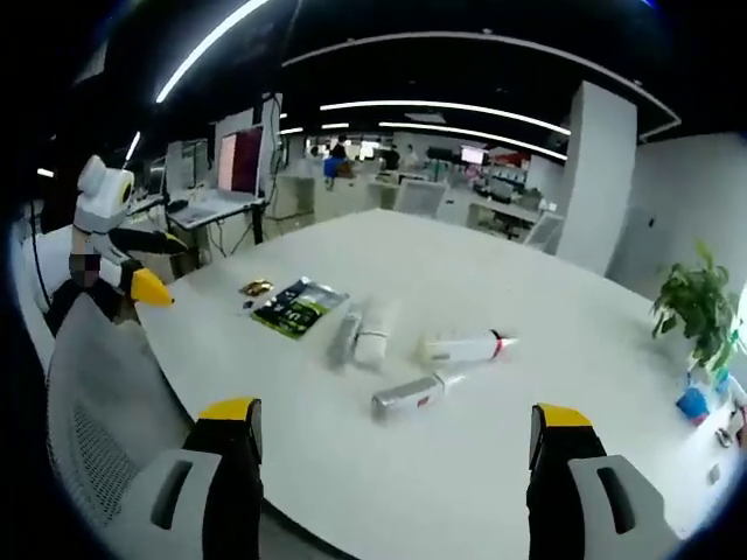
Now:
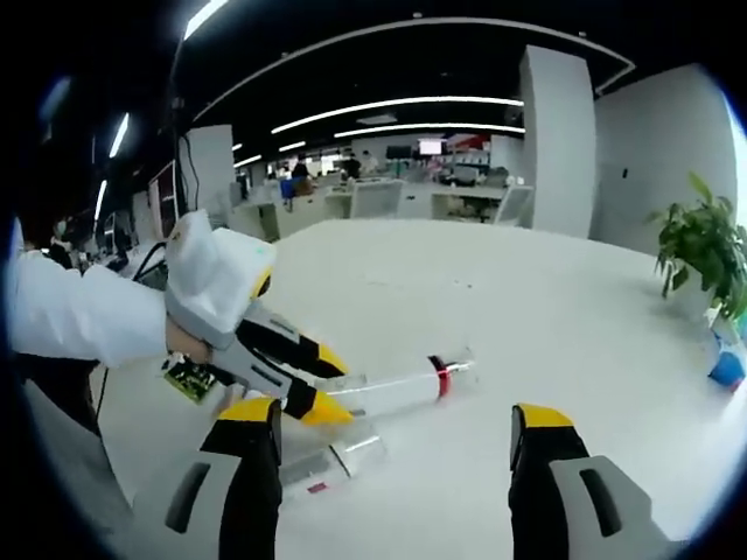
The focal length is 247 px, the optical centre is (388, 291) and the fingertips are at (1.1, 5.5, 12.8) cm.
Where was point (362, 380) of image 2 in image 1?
[436, 337]
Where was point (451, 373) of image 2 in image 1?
[503, 344]
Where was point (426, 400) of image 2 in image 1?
[484, 358]
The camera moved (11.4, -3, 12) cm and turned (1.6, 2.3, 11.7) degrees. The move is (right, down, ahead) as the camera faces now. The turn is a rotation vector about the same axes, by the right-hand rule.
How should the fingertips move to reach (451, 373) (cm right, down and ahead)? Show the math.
Match in image 1: (503, 344)
Lens distortion: too large to triangulate
Estimated depth ≈ 23.5 cm
Right of the camera ≈ 6.4 cm
Down from the camera ≈ 8.4 cm
From the fingertips = (right, down, depth) − fingertips = (6.4, 8.4, 23.5) − (1.1, 5.5, 12.8) = (5.3, 2.9, 10.7) cm
Between the fingers? no
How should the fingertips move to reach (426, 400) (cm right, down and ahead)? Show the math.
Match in image 1: (484, 358)
Lens distortion: too large to triangulate
Estimated depth ≈ 23.5 cm
Right of the camera ≈ 3.9 cm
Down from the camera ≈ 11.3 cm
From the fingertips = (right, down, depth) − fingertips = (3.9, 11.3, 23.5) − (1.1, 5.5, 12.8) = (2.8, 5.8, 10.7) cm
Between the fingers? no
